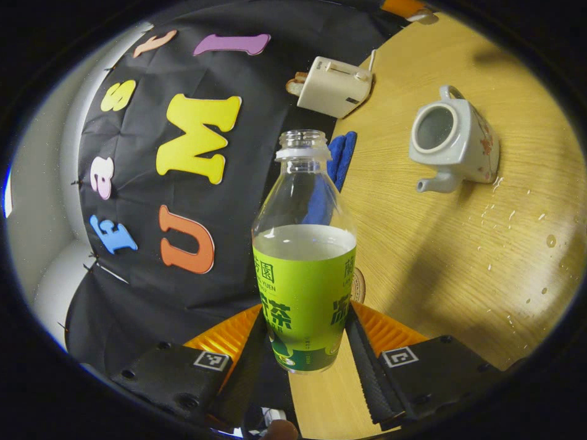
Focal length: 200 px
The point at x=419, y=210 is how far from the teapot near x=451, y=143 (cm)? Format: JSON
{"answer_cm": 11.0}
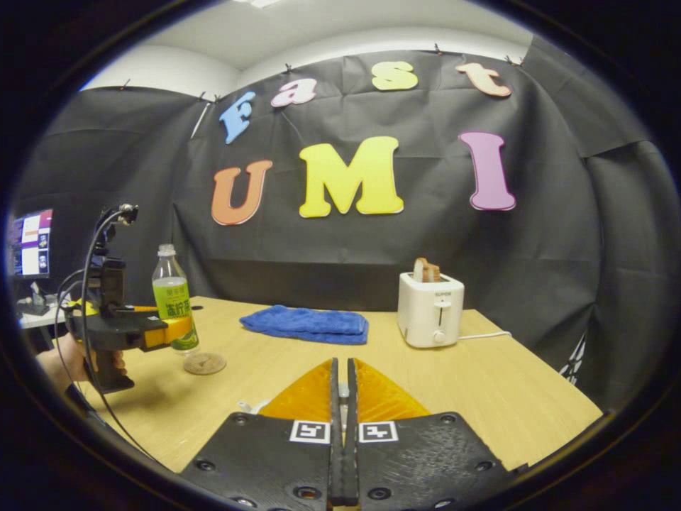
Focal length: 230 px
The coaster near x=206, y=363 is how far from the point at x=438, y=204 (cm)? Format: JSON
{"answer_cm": 76.5}
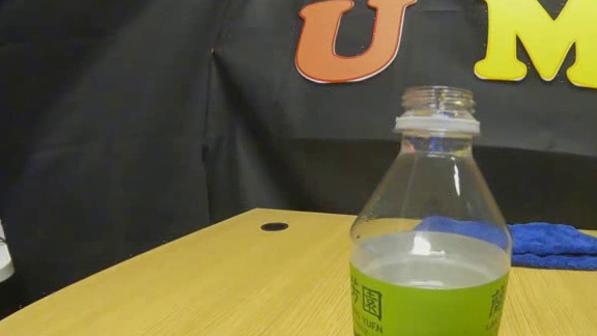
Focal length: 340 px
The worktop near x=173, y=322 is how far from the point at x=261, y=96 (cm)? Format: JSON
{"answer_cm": 61.2}
